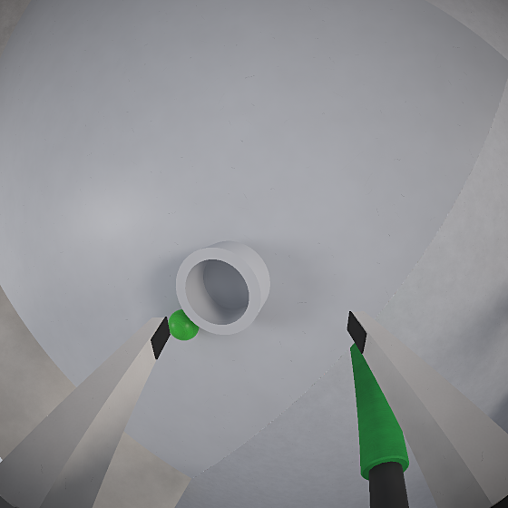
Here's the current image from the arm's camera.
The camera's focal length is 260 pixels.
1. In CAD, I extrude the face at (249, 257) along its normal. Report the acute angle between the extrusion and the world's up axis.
90°.
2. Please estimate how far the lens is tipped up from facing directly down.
18°.
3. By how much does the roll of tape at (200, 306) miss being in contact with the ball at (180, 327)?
1.5 centimeters.
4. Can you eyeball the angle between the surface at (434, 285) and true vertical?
90°.
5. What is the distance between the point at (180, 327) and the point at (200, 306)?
4.0 centimeters.
